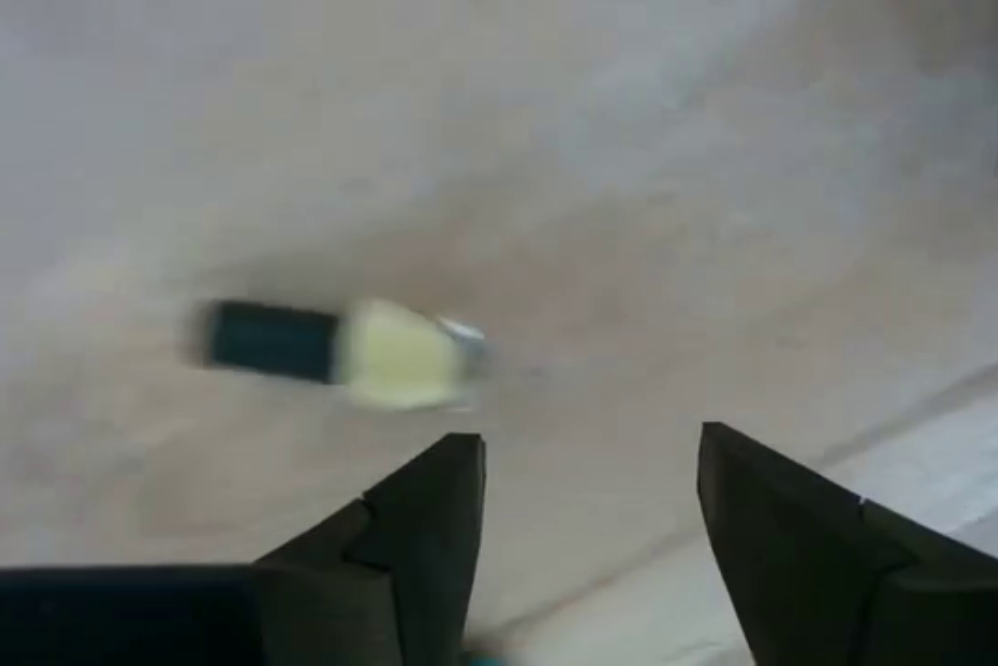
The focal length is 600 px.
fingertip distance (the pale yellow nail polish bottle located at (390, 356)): 57 mm
